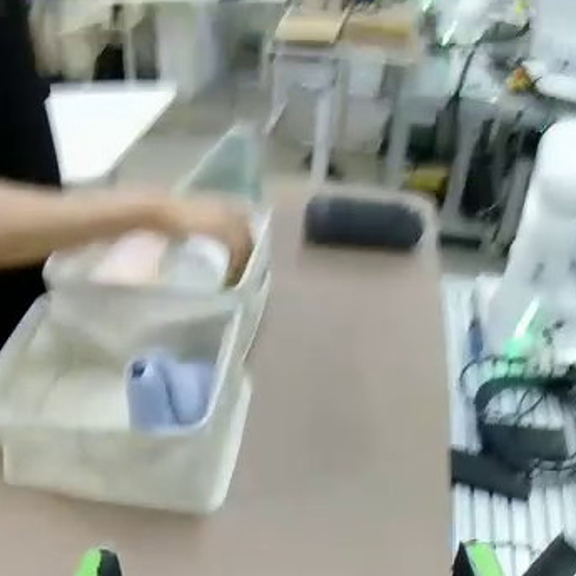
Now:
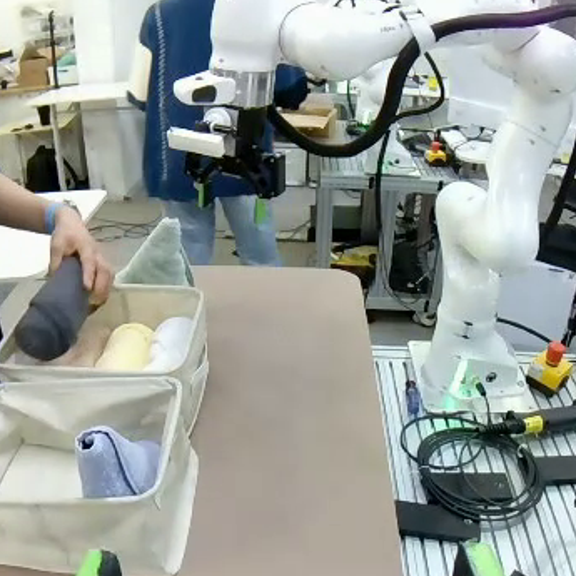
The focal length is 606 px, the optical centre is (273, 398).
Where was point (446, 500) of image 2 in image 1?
[500, 450]
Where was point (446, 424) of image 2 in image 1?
[508, 369]
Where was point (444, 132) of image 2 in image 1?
[526, 62]
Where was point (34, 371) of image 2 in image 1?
[87, 283]
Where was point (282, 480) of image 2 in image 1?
[337, 415]
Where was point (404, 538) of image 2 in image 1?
[455, 486]
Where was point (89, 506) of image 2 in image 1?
[133, 437]
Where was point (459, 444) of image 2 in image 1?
[520, 392]
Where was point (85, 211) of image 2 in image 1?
[151, 114]
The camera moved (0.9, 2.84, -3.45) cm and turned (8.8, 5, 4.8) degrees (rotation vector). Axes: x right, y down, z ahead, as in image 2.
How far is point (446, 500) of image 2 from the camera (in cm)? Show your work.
Match in image 1: (500, 450)
Lens distortion: too large to triangulate
Depth ≈ 94.6 cm
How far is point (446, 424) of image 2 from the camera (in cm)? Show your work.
Match in image 1: (508, 369)
Lens distortion: too large to triangulate
Depth ≈ 110.9 cm
